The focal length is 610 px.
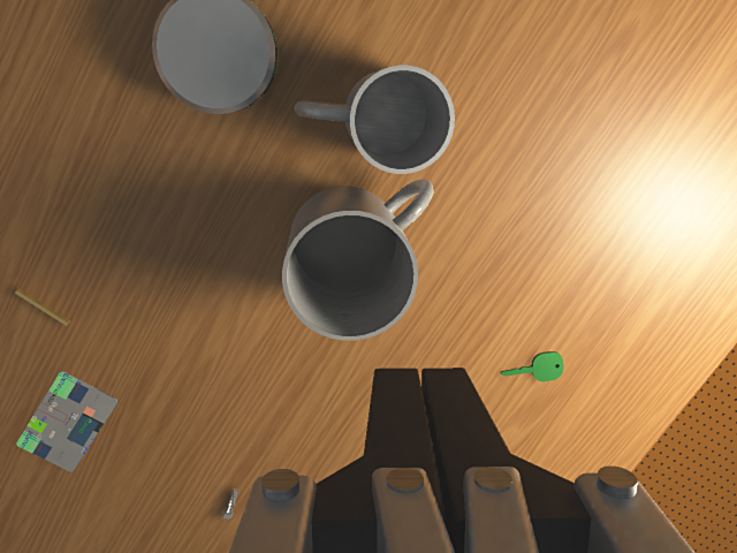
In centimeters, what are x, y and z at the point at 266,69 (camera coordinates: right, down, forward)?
(-7.2, -14.6, 42.9)

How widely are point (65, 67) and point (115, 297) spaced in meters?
0.18

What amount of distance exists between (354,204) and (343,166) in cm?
8.4

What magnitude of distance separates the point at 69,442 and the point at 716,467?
4.419ft

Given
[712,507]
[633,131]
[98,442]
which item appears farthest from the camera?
[712,507]

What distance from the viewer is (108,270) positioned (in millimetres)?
499

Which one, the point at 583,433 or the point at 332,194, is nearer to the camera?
the point at 332,194

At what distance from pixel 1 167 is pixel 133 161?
0.10 meters

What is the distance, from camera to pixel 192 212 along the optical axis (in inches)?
19.28

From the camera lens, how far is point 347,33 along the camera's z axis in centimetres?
45.9

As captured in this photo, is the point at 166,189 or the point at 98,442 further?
the point at 98,442

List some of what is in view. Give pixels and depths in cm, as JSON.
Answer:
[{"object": "key", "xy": [541, 366], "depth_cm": 55.0}, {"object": "can", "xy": [214, 53], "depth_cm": 42.4}, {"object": "mug", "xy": [352, 260], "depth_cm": 50.7}, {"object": "bolt", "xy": [228, 509], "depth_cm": 56.6}, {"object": "card", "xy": [67, 422], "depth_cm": 53.5}]

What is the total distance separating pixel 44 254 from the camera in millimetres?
491

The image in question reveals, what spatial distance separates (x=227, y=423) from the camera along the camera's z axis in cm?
54.7

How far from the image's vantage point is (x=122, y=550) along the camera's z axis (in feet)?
1.90

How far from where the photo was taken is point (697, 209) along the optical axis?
1.706 feet

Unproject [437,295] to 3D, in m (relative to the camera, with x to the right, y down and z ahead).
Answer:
(0.059, 0.016, 0.526)

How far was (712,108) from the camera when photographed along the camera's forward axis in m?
0.49
